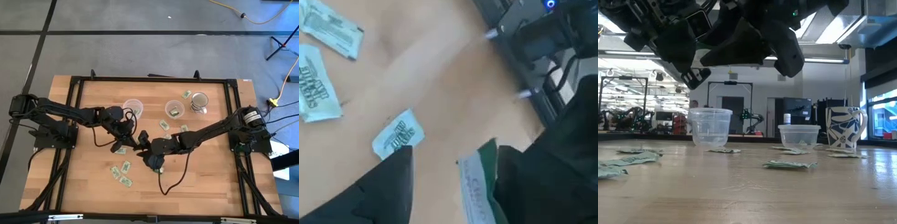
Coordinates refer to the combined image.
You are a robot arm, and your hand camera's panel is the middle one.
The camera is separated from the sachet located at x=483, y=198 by 4 in.
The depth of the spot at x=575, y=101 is 6 in.
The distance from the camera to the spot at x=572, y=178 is 3 in.
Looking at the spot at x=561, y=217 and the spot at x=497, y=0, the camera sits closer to the spot at x=561, y=217.
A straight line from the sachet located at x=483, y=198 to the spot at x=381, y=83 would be 7 in long.
